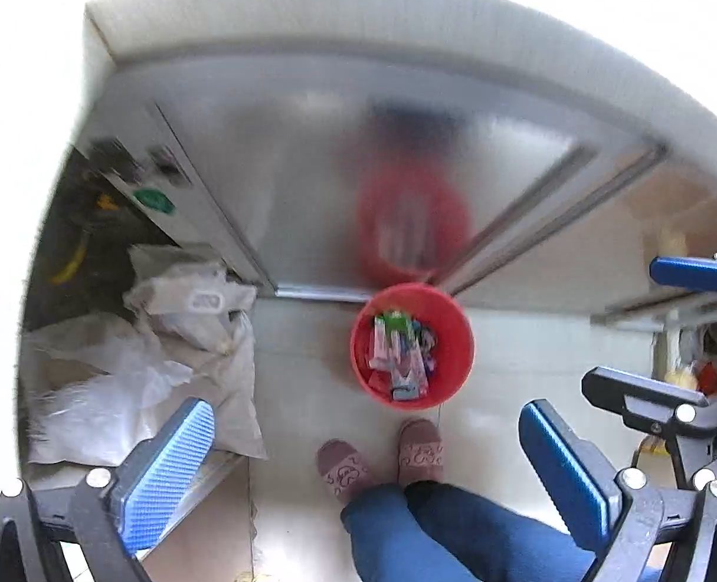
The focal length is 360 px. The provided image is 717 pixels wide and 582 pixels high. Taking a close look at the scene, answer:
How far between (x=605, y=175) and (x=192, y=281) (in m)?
0.561

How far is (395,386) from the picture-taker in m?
0.674

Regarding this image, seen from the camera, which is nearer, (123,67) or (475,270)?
(123,67)

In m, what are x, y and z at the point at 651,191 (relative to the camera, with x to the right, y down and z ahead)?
(0.254, -0.087, 0.227)

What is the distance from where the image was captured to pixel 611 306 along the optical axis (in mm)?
728

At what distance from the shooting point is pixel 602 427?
2.715 ft

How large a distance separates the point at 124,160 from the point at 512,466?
0.981 metres

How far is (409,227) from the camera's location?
1.287 feet

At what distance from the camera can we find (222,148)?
9.67 inches

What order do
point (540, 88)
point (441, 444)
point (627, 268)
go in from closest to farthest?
point (540, 88)
point (627, 268)
point (441, 444)

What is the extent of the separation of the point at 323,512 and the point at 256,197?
0.723m

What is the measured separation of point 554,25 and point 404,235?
0.322 meters

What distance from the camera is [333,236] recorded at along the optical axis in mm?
447

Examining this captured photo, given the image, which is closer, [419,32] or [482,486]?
[419,32]

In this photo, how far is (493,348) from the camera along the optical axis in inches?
33.35

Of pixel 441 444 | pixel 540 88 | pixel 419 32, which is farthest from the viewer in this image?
pixel 441 444

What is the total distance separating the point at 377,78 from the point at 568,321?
0.934 m

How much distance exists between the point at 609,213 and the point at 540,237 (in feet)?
0.318

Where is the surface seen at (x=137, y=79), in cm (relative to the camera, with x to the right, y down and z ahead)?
(-13.1, -12.5, 15.6)

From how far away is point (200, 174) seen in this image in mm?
288

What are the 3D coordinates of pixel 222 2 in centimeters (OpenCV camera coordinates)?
(-6.0, -12.7, 11.2)

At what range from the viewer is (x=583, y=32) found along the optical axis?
0.104 m

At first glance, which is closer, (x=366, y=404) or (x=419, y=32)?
(x=419, y=32)
